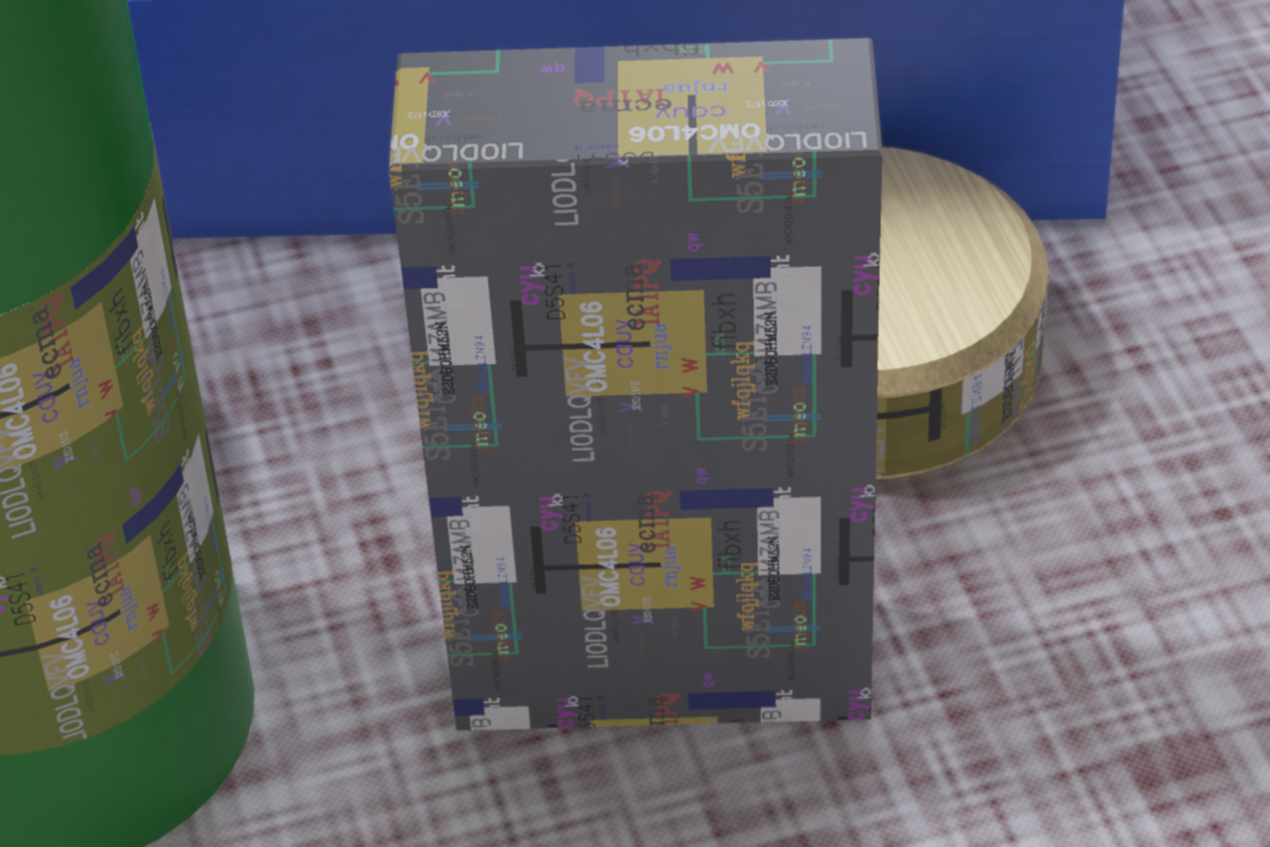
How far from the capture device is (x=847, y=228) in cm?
60.5

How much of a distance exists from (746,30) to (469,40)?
66mm

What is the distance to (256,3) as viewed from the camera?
30.39 inches

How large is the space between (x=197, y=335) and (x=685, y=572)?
0.592 feet

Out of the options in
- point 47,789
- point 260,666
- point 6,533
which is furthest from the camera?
point 260,666

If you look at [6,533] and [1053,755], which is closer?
[6,533]

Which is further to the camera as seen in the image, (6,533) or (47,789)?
(47,789)

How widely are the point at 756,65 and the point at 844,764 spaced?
0.17m

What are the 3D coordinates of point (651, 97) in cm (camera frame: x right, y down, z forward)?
(0.3, -6.0, 60.6)

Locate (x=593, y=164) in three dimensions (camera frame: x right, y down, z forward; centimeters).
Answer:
(-0.7, -4.7, 59.4)

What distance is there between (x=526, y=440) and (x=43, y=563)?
0.316ft

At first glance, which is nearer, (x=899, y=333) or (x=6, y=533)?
(x=6, y=533)

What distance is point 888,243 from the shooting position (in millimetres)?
761

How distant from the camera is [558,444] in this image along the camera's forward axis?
64.5 cm

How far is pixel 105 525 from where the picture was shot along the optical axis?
2.053 feet

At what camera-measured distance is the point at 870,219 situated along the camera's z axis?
604 mm

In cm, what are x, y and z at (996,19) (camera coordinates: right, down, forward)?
(8.5, -9.5, 77.3)

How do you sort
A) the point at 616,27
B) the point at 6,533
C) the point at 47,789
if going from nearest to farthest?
the point at 6,533 < the point at 47,789 < the point at 616,27

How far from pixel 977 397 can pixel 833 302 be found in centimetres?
13.2

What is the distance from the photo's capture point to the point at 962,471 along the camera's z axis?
0.76 meters

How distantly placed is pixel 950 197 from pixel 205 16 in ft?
0.59

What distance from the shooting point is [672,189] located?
23.56 inches

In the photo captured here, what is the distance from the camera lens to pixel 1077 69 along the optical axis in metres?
0.78
